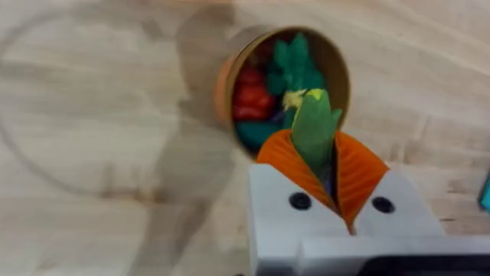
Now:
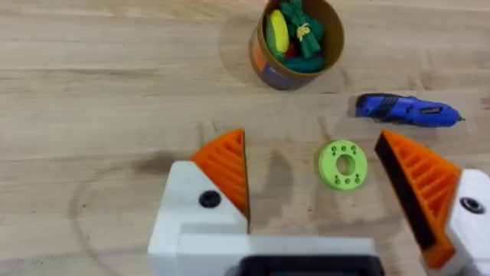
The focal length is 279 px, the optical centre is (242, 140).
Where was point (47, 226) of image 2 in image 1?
out of view
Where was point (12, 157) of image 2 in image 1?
out of view
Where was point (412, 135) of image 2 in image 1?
out of view
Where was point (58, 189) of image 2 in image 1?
out of view
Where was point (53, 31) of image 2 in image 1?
out of view
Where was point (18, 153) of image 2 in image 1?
out of view
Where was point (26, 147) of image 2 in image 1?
out of view
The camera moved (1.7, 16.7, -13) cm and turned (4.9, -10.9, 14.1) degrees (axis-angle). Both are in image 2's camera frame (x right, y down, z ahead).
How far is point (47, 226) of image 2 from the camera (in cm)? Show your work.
In image 1: out of view, so can't triangulate
Estimated depth: about 28.9 cm
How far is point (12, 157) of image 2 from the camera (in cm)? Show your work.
In image 1: out of view, so can't triangulate
Estimated depth: about 29.3 cm
